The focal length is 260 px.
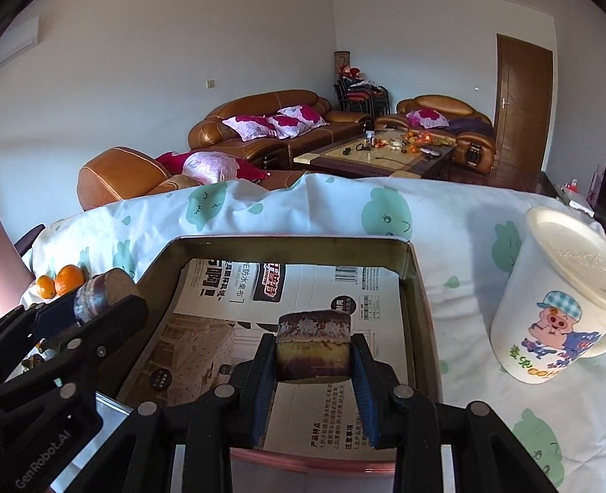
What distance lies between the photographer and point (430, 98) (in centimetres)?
297.9

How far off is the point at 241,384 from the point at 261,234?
15.3 centimetres

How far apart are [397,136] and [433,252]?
2.15 meters

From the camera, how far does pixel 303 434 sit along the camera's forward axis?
11.9 centimetres

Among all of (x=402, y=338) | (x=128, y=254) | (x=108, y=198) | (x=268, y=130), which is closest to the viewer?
(x=402, y=338)

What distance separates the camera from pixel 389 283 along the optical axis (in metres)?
0.20

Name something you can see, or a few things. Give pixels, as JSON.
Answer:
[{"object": "paper-lined tin tray", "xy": [419, 304]}]

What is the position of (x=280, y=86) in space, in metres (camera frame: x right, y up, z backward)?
(-0.307, 2.154, -3.035)

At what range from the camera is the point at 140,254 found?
24.7 cm

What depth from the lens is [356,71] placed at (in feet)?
11.30

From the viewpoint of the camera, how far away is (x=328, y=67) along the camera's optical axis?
3580mm

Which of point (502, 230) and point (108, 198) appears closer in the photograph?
point (502, 230)

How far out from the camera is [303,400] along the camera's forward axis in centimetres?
13.7

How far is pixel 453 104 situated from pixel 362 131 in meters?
1.43

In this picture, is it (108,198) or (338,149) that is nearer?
(108,198)

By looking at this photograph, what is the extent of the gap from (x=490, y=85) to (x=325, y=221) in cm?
428.2

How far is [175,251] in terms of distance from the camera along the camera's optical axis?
0.712ft

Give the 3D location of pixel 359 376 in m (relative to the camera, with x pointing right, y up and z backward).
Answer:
(0.022, -0.050, -0.091)
